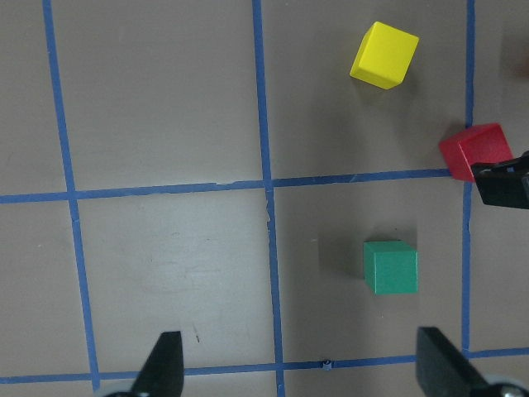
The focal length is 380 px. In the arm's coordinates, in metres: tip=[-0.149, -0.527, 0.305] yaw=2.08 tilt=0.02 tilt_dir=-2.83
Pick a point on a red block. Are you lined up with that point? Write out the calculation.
Red block: at (482, 144)
Where the gripper would land: (277, 223)
Offset right in the image: about 0.217 m
Offset up in the image: about 0.089 m
Image right, in the arm's axes = (cos(yaw), sin(yaw)) = (cos(2.08), sin(2.08)) = (-0.487, 0.873)
Image up, in the arm's axes = (-sin(yaw), cos(yaw)) = (-0.873, -0.487)
Move = offset right * image right + offset up * image up = 0.217 * (-0.487, 0.873) + 0.089 * (-0.873, -0.487) = (-0.183, 0.146) m
Goal = tip + move = (-0.149, -0.527) + (-0.183, 0.146) = (-0.332, -0.381) m
Distance to move = sqrt((-0.183)^2 + 0.146^2) = 0.234 m
Lined up (within 0.02 m)? 0.234 >= 0.02, so no
